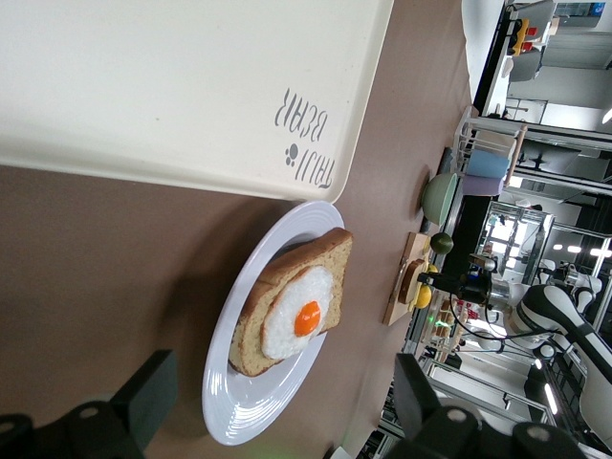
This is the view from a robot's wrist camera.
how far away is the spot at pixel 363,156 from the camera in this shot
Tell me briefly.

0.471 m, roughly.

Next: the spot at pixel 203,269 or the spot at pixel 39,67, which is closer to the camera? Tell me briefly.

Pretty sure it's the spot at pixel 39,67.

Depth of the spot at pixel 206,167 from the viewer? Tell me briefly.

0.229 m from the camera.

